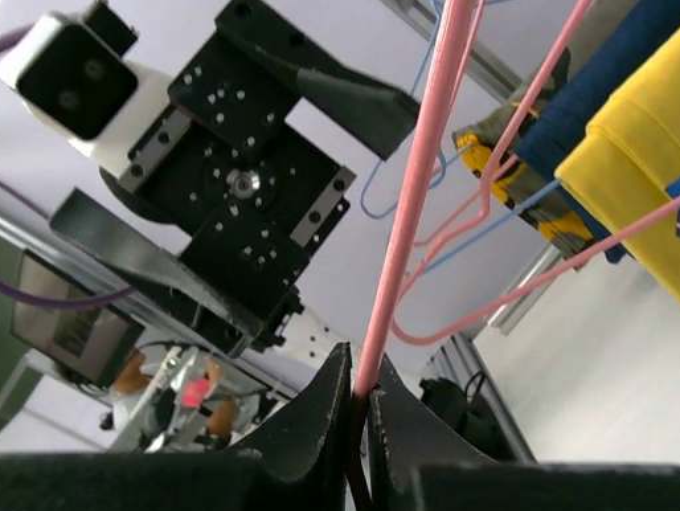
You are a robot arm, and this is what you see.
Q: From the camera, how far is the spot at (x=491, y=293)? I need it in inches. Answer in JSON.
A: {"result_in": 37.9}
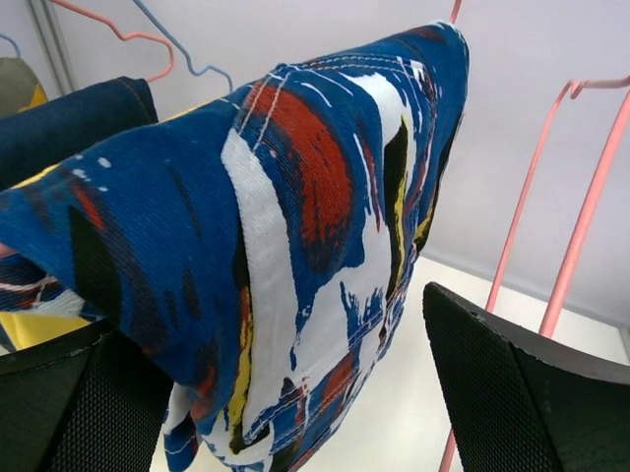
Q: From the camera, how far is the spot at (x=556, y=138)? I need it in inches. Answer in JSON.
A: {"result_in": 19.4}
